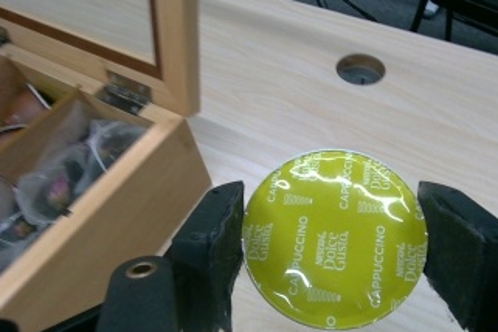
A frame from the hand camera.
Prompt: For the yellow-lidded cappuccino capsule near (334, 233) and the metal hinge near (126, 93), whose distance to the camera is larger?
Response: The metal hinge

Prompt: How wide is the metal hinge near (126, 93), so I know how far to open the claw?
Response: 1.8 centimetres

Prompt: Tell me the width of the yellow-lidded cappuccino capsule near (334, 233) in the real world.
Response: 4.5 centimetres

